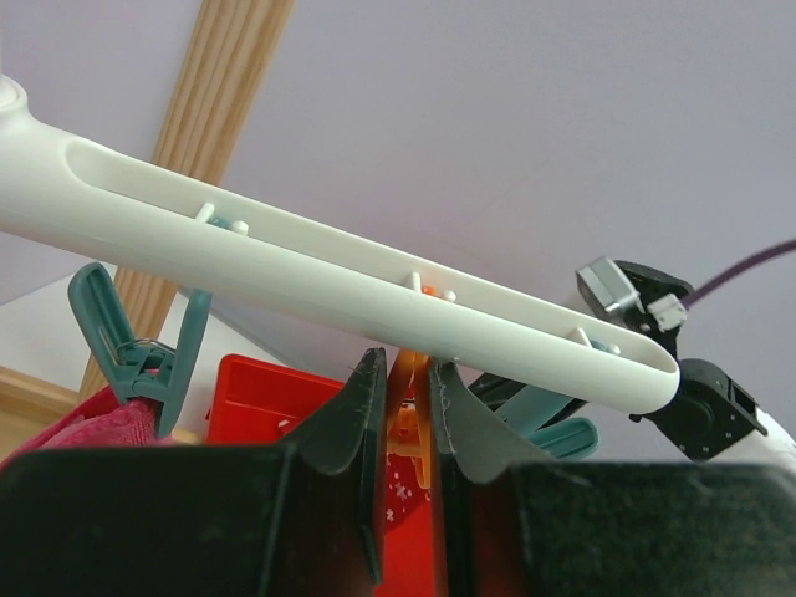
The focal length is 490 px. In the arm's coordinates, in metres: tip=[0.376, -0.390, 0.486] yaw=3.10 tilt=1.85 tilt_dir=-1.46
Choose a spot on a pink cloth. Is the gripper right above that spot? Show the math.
Pink cloth: at (101, 423)
Where the gripper would land: (407, 361)
Gap right in the image ≈ -0.072 m
Gap up in the image ≈ -0.023 m
Image right, in the arm's axes = (cos(yaw), sin(yaw)) = (cos(3.10), sin(3.10)) = (-0.999, 0.042)
Image up, in the arm's axes = (-sin(yaw), cos(yaw)) = (-0.042, -0.999)
Move = gap right · image right + gap up · image up = -0.072 · (-0.999, 0.042) + (-0.023) · (-0.042, -0.999) = (0.073, 0.020) m
New position = tip + move = (0.376, -0.390) + (0.073, 0.020) = (0.449, -0.370) m
Length of the move = √(0.073² + 0.020²) = 0.076 m
Lined up (within 0.02 m)? 0.076 ≥ 0.02, so no
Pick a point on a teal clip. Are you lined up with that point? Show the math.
Teal clip: at (139, 367)
Where the gripper would land: (407, 361)
Gap right in the image ≈ -0.068 m
Gap up in the image ≈ -0.018 m
Image right, in the arm's axes = (cos(yaw), sin(yaw)) = (cos(3.10), sin(3.10)) = (-0.999, 0.042)
Image up, in the arm's axes = (-sin(yaw), cos(yaw)) = (-0.042, -0.999)
Move = gap right · image right + gap up · image up = -0.068 · (-0.999, 0.042) + (-0.018) · (-0.042, -0.999) = (0.069, 0.015) m
New position = tip + move = (0.376, -0.390) + (0.069, 0.015) = (0.445, -0.375) m
Length of the move = √(0.069² + 0.015²) = 0.071 m
Lined up (within 0.02 m)? 0.071 ≥ 0.02, so no
